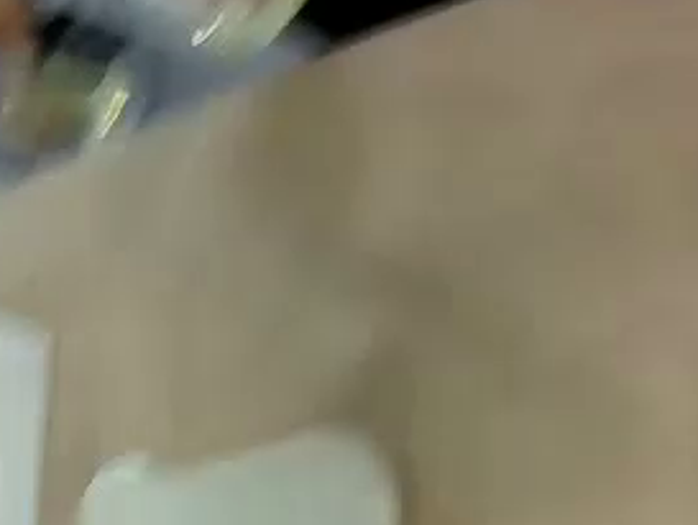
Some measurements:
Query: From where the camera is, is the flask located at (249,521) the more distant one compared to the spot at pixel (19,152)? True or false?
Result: False
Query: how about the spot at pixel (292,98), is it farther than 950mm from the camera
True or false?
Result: False
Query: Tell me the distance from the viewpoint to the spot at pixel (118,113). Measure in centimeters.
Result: ~255cm
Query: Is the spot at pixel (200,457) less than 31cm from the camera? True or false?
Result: False
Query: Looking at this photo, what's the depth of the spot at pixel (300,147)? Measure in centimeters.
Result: ~63cm
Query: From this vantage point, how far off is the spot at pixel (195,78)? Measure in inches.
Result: ~92in
